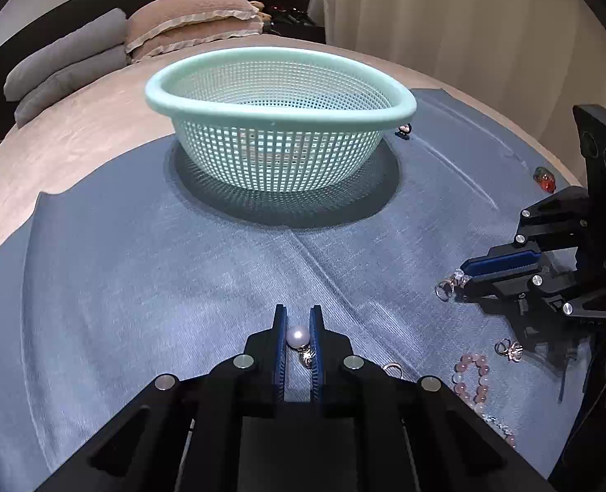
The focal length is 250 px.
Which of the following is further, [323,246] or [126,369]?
[323,246]

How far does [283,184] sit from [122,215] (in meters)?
0.122

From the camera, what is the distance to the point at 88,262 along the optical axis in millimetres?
126

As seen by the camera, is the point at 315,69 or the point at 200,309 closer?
the point at 200,309

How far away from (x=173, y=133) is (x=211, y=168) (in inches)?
4.58

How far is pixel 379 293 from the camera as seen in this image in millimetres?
137

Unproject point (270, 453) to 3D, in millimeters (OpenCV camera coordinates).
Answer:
(-13, 89, 82)

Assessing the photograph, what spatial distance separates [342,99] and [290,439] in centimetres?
28.8

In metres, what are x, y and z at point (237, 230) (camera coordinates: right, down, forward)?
(-0.041, -0.010, 0.154)

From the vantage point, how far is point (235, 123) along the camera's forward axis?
0.104 m

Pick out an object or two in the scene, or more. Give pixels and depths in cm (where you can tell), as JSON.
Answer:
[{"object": "ring", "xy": [447, 286]}, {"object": "mint mesh basket", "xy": [280, 102]}, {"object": "blue cloth", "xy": [131, 279], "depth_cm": 12.5}, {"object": "pearl earring", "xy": [297, 335], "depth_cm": 11.5}]

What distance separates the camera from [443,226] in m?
0.176

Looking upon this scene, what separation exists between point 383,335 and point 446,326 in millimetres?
42

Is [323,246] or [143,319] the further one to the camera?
[323,246]

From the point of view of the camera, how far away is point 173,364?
10.2 cm

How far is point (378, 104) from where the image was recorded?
200 mm

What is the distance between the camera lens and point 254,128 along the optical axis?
0.106m

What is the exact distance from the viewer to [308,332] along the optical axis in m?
0.118
